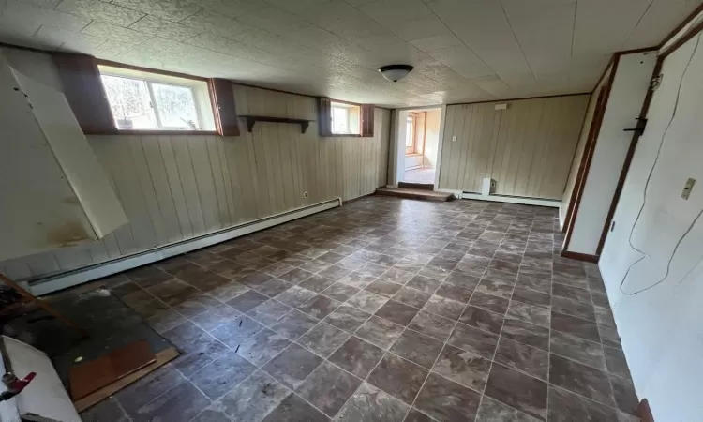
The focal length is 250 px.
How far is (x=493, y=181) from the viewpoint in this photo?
5895 millimetres

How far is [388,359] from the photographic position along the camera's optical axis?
67.2 inches

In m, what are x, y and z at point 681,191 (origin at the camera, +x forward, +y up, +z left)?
(1.43, 0.11, -1.87)

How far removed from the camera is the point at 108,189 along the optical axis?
1.95 metres

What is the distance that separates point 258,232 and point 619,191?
15.3 ft

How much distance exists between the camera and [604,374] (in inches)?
62.6

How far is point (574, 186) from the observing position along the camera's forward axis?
3855mm

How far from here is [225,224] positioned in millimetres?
3785

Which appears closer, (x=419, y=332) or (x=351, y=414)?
(x=351, y=414)

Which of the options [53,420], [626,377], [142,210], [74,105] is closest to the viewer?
[53,420]

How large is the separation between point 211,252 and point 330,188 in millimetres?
2756

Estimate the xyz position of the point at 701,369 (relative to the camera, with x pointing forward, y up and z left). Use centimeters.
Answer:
(97, -60, -134)

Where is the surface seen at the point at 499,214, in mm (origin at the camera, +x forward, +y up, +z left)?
(4996, -65, -2924)

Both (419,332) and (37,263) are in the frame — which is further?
(37,263)

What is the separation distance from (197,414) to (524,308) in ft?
8.30

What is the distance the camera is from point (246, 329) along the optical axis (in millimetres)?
1999

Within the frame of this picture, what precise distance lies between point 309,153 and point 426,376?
4.15 m

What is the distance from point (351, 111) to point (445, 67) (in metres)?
3.40

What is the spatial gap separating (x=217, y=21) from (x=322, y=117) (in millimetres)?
3244

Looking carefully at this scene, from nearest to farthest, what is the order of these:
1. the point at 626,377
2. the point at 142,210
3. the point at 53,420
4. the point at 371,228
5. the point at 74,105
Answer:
the point at 53,420 → the point at 626,377 → the point at 74,105 → the point at 142,210 → the point at 371,228

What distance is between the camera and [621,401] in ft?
4.66

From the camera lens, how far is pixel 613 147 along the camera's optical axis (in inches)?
104

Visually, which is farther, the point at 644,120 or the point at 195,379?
the point at 644,120
